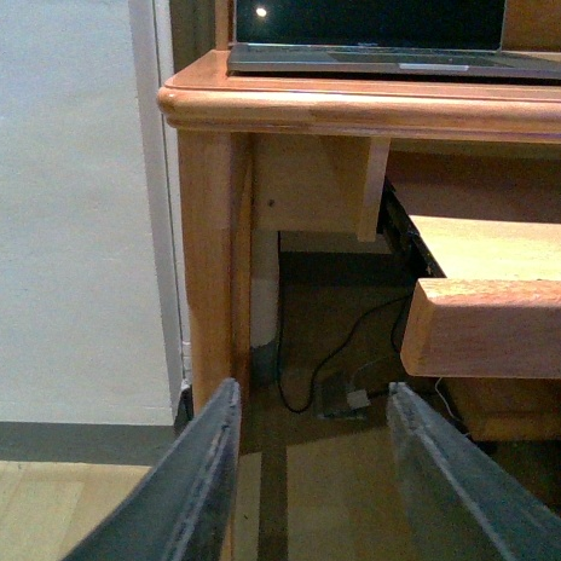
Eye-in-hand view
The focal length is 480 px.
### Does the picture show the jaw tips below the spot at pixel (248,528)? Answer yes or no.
No.

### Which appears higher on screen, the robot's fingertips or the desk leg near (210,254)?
The desk leg near (210,254).

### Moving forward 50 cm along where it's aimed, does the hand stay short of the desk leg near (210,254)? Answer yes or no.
No.

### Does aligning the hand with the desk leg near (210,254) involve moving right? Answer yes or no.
No.

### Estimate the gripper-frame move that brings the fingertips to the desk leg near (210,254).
5.4 cm to the left / 9.0 cm down / 26.4 cm forward.

